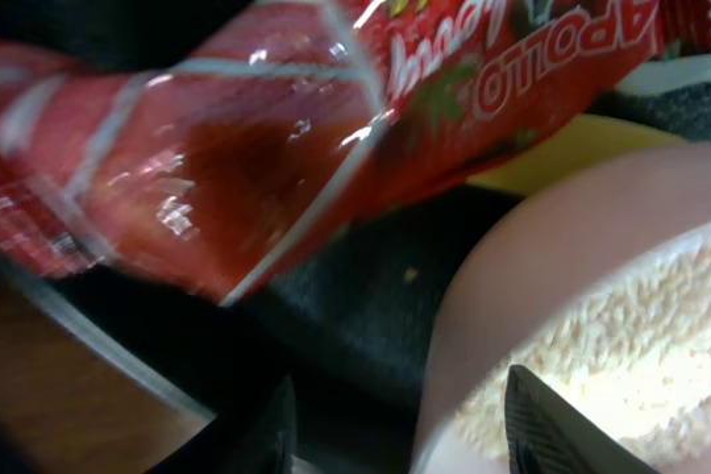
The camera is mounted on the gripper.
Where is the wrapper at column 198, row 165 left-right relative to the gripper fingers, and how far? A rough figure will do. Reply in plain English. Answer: The lateral move that lines the hand up with the wrapper at column 198, row 165 is 0.03 metres left.
